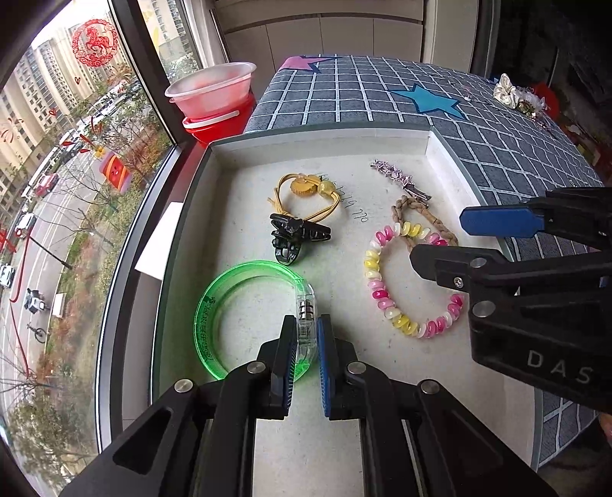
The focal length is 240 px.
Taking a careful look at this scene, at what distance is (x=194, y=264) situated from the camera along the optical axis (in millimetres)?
146

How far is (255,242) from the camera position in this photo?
0.533ft

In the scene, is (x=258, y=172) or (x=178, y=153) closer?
(x=258, y=172)

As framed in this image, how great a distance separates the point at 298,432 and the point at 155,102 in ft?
4.01

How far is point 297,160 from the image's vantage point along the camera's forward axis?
0.656ft

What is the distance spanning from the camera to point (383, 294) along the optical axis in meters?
0.13

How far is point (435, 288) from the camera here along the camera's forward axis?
0.13m

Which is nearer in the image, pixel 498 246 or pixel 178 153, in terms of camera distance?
pixel 498 246

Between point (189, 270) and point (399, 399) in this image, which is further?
point (189, 270)

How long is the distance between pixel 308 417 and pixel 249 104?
1061mm

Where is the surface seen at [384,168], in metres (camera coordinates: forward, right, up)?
(0.182, 0.064, 0.078)

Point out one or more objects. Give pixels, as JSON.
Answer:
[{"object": "green bangle", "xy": [245, 317]}]

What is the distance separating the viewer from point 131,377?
556 millimetres

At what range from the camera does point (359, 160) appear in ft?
0.63

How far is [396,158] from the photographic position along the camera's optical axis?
0.629ft

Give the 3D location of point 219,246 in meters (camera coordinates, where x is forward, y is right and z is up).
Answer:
(0.165, -0.066, 0.011)

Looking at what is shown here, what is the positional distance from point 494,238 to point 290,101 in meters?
0.30

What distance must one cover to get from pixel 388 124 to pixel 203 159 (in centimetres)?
16.3
